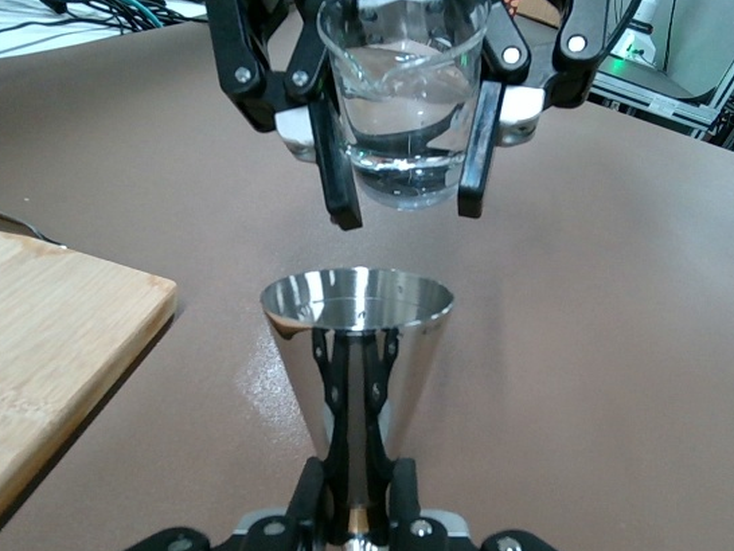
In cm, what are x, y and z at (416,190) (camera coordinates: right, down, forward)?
(1.8, -3.0, 18.4)

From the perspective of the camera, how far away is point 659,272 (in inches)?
18.76

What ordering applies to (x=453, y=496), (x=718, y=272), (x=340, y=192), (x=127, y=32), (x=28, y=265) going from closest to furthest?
(x=340, y=192)
(x=453, y=496)
(x=28, y=265)
(x=718, y=272)
(x=127, y=32)

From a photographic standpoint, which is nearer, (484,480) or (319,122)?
(319,122)

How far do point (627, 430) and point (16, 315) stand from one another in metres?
0.311

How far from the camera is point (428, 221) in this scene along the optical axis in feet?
1.449

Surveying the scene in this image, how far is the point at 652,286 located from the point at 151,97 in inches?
19.55

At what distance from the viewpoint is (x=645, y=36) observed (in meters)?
2.134

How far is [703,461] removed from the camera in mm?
280

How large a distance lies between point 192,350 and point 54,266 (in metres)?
0.077

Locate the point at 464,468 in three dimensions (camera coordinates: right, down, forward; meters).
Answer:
(0.046, 0.090, 0.239)

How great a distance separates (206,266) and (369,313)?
19.2 centimetres

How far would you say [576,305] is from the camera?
38.8 cm

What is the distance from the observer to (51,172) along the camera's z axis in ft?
1.176

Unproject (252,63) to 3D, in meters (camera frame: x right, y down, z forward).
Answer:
(-0.040, -0.074, 0.186)

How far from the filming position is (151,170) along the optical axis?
395mm

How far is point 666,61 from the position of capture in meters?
2.162

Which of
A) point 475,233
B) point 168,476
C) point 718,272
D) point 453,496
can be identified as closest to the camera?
point 168,476

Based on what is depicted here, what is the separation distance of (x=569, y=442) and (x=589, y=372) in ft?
0.228

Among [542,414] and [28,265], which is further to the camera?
[542,414]

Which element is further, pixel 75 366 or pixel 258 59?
pixel 75 366

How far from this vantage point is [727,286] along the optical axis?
491mm

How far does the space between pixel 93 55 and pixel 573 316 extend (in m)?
0.542
